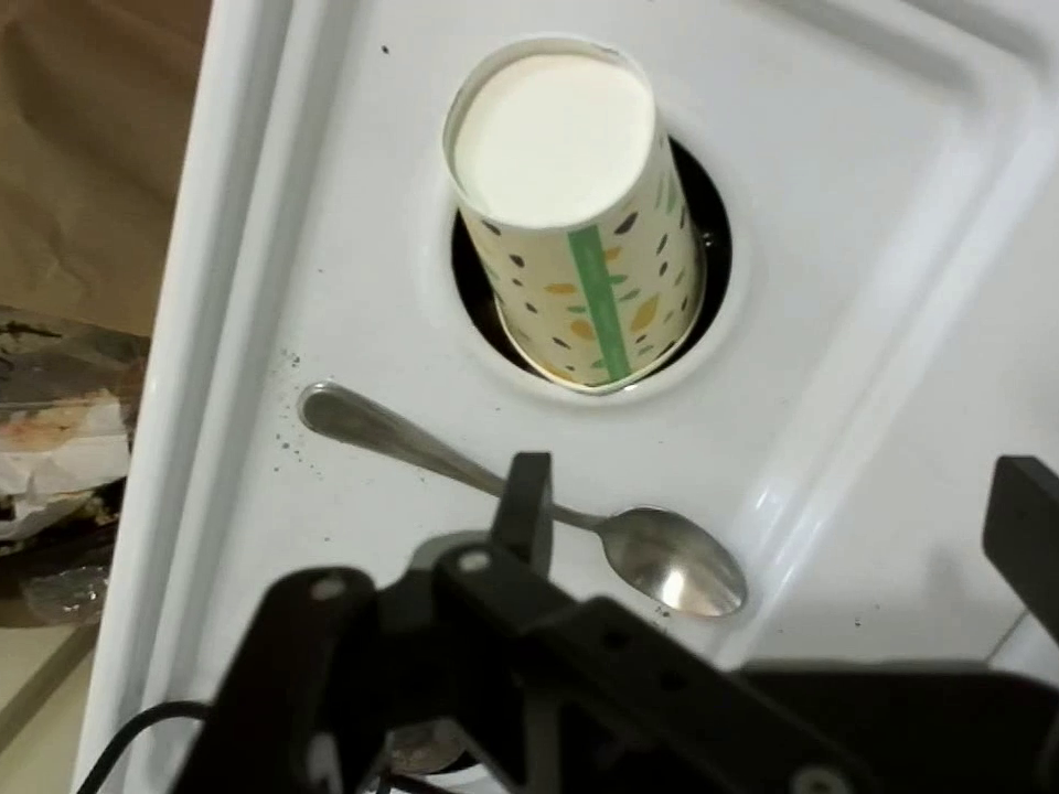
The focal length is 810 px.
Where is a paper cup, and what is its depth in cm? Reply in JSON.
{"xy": [556, 150], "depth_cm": 21.3}
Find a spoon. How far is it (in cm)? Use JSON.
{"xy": [669, 558], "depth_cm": 32.2}
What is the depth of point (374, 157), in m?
0.28
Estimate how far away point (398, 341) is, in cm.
30.7
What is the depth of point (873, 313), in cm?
29.6
